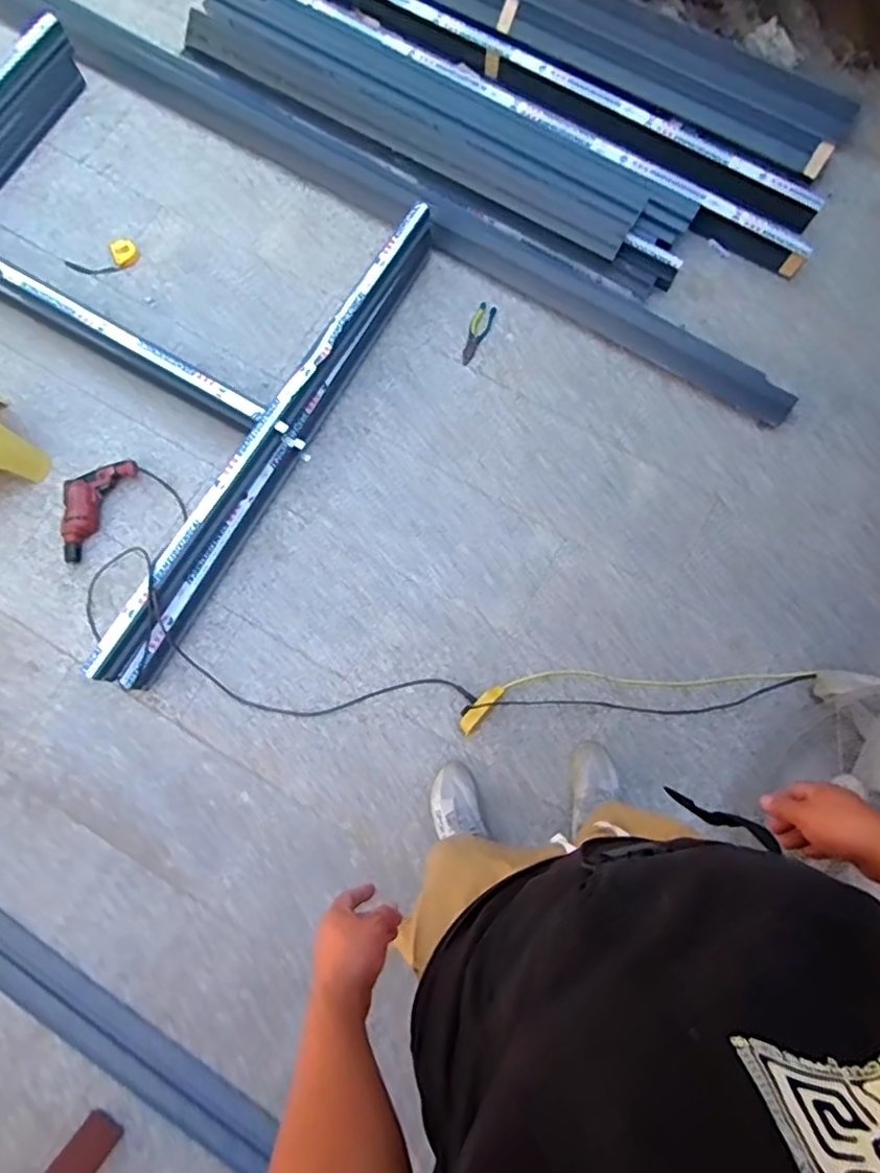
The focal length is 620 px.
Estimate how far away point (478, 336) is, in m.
1.731
